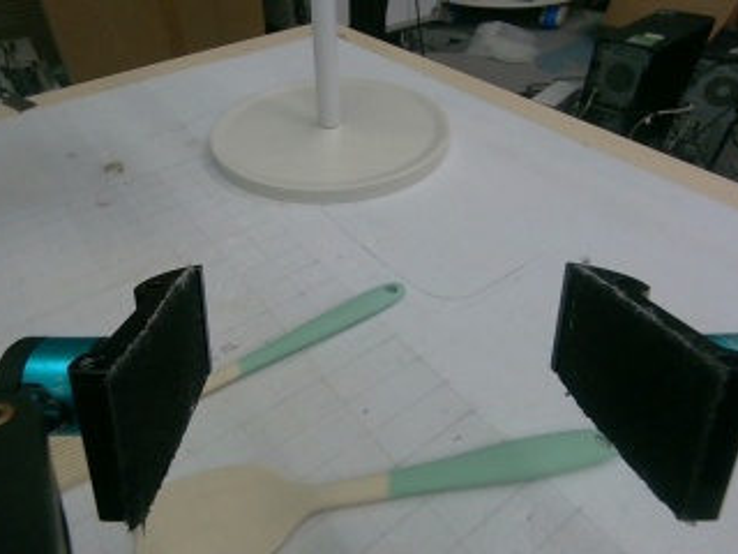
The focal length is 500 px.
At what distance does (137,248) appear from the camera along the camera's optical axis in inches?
13.03

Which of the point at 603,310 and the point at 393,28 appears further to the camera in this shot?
the point at 393,28

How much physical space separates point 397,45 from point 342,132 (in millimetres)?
2247

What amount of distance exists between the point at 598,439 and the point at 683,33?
1623 millimetres

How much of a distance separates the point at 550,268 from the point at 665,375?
25.5 centimetres

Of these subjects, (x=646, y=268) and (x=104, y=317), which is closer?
(x=104, y=317)

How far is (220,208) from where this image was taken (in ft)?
1.198

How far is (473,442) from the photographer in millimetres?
232

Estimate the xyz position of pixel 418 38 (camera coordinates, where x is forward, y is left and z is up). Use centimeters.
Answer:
(248.0, -23.9, 117.4)

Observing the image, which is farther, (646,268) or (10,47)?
(10,47)

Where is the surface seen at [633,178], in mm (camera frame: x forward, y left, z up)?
(393, -198, 74)

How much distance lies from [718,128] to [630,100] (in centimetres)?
24.0

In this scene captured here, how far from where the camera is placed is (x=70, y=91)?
1.754 feet

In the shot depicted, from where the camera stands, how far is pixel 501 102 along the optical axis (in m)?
0.497

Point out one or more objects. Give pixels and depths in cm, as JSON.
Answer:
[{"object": "spatula", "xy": [395, 478], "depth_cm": 21.7}]

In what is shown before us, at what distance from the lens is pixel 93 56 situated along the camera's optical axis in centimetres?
163.4

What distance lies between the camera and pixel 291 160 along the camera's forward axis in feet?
1.292

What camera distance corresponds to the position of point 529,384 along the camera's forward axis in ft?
0.838
